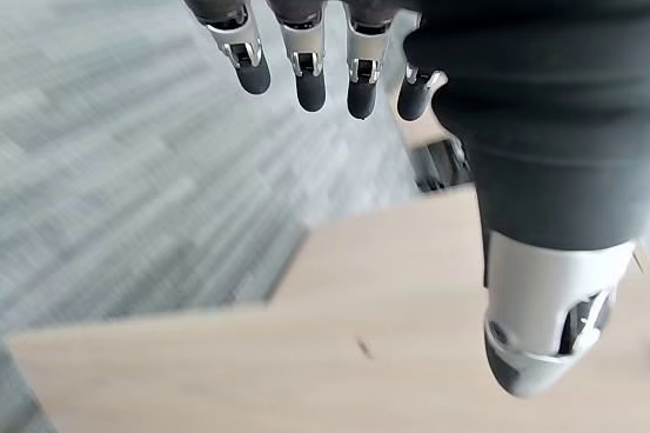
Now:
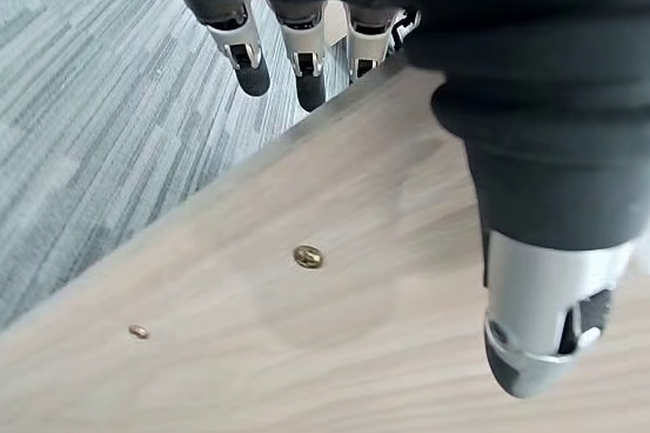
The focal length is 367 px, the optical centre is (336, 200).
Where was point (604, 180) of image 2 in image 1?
on the gripper
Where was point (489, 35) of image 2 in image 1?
on the gripper
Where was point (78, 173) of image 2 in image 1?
[191, 194]
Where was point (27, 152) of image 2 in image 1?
[165, 166]
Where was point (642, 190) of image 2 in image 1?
on the gripper
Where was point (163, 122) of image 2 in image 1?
[264, 173]
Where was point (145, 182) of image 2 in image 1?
[234, 219]
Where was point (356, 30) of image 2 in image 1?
on the gripper
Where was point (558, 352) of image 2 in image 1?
on the gripper
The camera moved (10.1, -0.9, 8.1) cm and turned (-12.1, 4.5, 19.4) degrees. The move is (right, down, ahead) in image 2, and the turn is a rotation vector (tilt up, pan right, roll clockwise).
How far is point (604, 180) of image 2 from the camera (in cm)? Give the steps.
Same point in image 1: it moves with the camera, so can't triangulate
Estimated depth ≈ 5.4 cm
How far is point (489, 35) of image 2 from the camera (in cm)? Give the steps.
Same point in image 1: it moves with the camera, so can't triangulate
Estimated depth ≈ 5.1 cm
